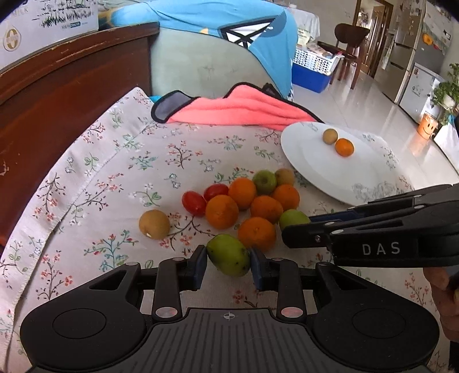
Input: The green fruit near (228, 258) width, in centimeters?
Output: 3.4 centimeters
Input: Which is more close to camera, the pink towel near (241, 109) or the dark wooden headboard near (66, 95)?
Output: The dark wooden headboard sits closer.
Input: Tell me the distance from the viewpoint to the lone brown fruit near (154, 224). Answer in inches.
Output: I'd estimate 7.0 inches.
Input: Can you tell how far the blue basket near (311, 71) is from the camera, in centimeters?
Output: Around 144.6 centimeters.
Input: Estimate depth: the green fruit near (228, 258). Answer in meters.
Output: Approximately 0.138 meters.
